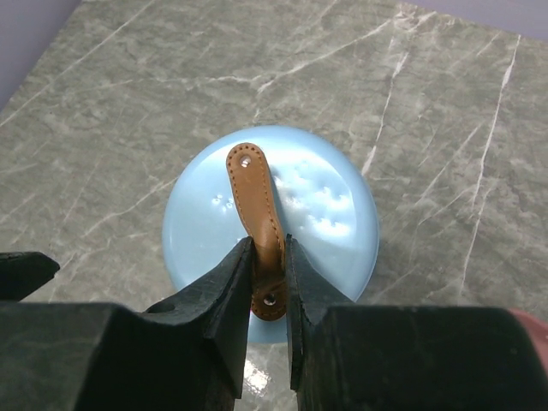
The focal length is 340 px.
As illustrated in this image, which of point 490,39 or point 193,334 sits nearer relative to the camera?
point 193,334

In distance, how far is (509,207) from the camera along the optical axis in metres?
0.292

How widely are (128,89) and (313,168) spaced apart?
0.349m

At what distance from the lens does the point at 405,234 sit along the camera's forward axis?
0.997 ft

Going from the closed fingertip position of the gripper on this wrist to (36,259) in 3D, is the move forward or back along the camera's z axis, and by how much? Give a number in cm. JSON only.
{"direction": "back", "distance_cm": 1.8}

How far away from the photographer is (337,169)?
157 mm

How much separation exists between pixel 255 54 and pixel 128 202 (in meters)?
0.221

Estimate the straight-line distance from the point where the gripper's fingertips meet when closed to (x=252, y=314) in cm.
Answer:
3.1

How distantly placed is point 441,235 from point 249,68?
0.883 ft

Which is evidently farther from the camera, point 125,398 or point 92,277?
point 92,277

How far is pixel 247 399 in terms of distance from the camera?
29.6 centimetres

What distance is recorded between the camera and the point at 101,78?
1.401ft

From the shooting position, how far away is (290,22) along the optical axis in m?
0.389

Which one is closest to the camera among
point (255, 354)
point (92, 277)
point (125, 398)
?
point (125, 398)

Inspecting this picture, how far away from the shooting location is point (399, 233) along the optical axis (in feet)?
1.001

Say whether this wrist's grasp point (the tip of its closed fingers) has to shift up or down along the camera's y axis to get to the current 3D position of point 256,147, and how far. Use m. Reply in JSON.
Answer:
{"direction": "up", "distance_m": 0.045}

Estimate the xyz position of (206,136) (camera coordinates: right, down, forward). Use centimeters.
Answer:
(-8.2, -7.4, 37.3)

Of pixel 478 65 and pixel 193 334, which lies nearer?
pixel 193 334

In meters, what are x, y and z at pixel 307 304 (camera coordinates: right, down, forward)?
(0.006, 0.023, 0.076)

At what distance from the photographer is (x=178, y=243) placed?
0.542ft

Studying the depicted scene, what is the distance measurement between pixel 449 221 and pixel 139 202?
1.031ft

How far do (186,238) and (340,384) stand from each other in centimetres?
14.5

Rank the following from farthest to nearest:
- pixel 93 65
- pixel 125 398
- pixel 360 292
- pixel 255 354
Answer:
pixel 93 65 → pixel 255 354 → pixel 360 292 → pixel 125 398

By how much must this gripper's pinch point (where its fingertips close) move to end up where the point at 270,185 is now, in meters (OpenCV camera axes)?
(0.001, -0.027, 0.002)

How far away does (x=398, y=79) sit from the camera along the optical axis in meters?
0.343

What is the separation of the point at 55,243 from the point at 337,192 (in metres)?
0.363

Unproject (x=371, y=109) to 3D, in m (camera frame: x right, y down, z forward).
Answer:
(0.092, -0.096, 0.341)
